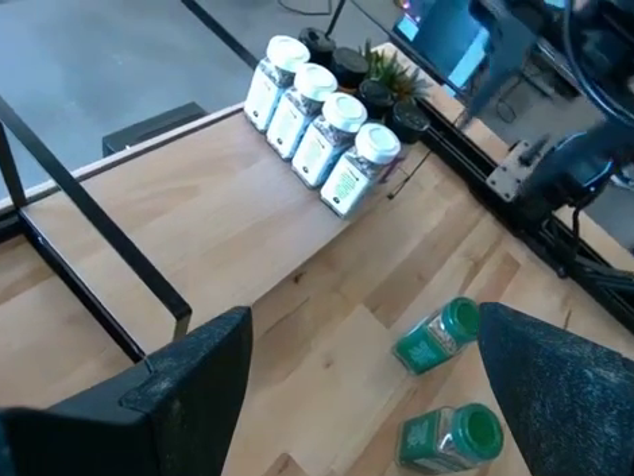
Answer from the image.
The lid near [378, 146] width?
4.4 cm
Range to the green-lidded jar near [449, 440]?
36.2 cm
